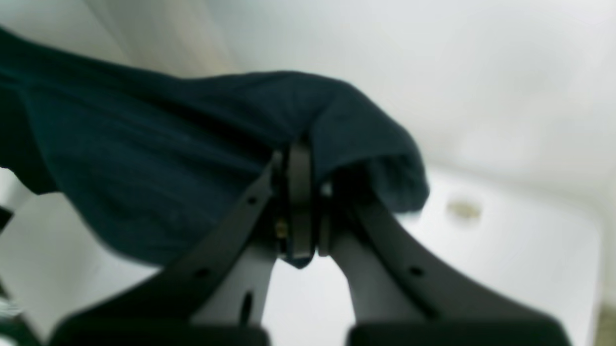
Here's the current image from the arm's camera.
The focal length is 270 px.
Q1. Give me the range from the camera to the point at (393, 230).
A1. 71 mm

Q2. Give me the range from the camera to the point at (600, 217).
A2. 497 mm

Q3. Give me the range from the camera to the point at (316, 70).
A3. 579 mm

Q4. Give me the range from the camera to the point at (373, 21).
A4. 451 mm

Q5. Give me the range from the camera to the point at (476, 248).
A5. 514 mm

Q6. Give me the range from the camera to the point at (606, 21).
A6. 327 mm

